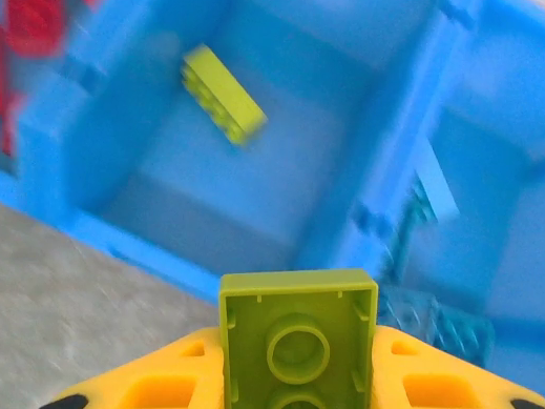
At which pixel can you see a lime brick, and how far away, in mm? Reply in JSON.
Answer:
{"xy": [297, 351], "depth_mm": 86}

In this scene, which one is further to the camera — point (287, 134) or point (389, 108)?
point (287, 134)

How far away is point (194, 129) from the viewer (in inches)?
12.00

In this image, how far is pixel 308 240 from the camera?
287 millimetres

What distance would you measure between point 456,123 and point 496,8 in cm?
11.2

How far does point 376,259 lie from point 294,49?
0.678 feet

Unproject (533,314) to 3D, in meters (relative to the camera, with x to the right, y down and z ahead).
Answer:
(0.170, 0.072, 0.259)

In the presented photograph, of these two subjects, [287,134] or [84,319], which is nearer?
[84,319]

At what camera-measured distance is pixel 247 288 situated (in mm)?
80

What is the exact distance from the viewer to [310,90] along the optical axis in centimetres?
32.5

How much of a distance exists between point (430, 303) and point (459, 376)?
22.2 centimetres

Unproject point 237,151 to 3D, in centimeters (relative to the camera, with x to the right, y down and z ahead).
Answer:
(-2.5, -3.9, 30.6)

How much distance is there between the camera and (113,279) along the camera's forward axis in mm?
279

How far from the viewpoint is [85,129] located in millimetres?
199

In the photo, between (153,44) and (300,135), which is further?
(300,135)

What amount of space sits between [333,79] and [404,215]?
0.123 metres

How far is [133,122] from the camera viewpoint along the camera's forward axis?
0.821 ft

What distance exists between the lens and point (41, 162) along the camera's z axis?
7.61 inches
